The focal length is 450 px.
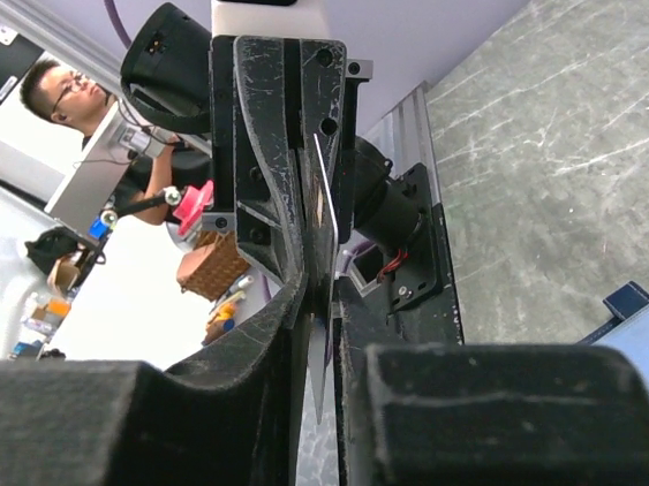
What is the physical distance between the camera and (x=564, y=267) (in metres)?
0.332

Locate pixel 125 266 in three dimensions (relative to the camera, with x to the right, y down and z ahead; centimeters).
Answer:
(-118.0, 13.8, 271.7)

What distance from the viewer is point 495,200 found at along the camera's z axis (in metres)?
0.428

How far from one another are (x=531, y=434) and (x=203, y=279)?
0.901 metres

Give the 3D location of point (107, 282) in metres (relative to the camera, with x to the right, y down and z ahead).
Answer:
(-1.262, 0.230, 2.677)

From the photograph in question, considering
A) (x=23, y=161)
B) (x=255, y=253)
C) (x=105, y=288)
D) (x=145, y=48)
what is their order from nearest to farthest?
(x=255, y=253) → (x=145, y=48) → (x=105, y=288) → (x=23, y=161)

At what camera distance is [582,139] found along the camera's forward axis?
0.377 m

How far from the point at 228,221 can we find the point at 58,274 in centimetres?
299.5

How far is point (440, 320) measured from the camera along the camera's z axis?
0.405 metres

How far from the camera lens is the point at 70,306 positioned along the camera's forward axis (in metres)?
2.713

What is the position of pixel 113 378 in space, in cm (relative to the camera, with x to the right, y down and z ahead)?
(-1.5, 1.0, 3.3)

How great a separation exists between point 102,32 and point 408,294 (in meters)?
0.594

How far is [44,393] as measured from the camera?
3.3 cm

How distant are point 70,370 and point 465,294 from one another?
395mm

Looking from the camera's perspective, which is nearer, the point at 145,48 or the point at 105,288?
the point at 145,48

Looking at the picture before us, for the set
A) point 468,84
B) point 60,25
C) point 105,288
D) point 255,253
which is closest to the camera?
point 255,253

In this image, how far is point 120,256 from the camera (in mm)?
2768

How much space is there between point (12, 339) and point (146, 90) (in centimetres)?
291.8

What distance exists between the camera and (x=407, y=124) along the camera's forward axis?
660mm

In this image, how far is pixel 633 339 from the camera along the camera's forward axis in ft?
0.831

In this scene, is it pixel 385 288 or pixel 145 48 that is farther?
pixel 385 288

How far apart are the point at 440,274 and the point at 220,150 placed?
277mm
